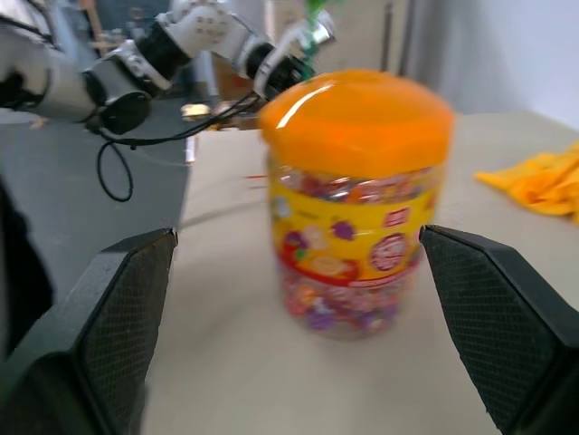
Find the distance between the spot at pixel (199, 178) and the camera. I need it in cm. Return JSON.

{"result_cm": 59.0}

Work out how much farther the spot at pixel (171, 14) lies from the camera than the spot at pixel (282, 249) does. I need it in cm. Return JSON.

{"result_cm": 8.6}

Of the spot at pixel (422, 194) and the spot at pixel (204, 227), which has the smaller depth? Return JSON.

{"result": "spot at pixel (422, 194)"}

What's the range from the camera to the spot at pixel (470, 350) (cm)? Return JSON.

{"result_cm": 7.7}

Looking at this photo, what's the depth of the spot at pixel (207, 40) (cm)? Return JSON.

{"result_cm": 39.4}

I want to know how far the spot at pixel (199, 178) is from the spot at pixel (204, 227). I need it in cm. Return JSON.

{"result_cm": 13.7}

